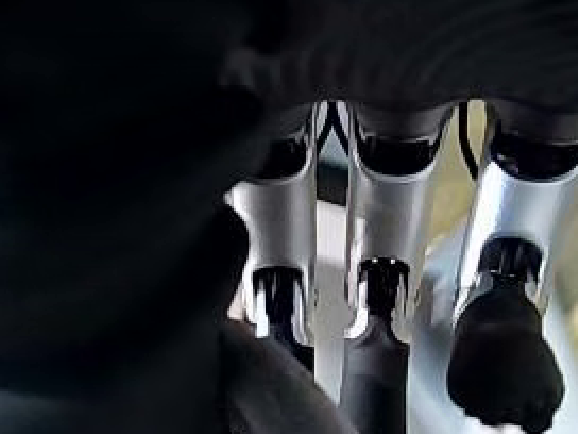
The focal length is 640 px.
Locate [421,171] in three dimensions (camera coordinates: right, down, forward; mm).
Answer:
(28, -9, 138)

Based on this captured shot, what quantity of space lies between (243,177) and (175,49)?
0.056ft

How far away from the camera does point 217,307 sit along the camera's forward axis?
68 millimetres

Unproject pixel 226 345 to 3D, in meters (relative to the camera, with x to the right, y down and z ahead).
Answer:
(-0.009, 0.018, 0.086)

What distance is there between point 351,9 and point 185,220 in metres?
0.02

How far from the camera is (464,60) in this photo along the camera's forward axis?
0.236 ft

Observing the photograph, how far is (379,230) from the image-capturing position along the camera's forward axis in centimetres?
14.6

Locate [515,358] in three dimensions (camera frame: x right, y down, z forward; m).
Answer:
(0.047, 0.029, 0.127)

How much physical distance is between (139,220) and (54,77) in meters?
0.01

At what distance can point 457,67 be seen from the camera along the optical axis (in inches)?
2.86

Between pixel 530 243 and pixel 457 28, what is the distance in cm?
8.0

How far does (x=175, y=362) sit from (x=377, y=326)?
0.291ft

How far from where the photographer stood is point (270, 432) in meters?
0.07

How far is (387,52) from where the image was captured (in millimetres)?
69

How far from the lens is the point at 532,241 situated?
0.14m

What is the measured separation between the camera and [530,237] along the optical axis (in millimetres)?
134

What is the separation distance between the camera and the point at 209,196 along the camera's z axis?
0.06 meters
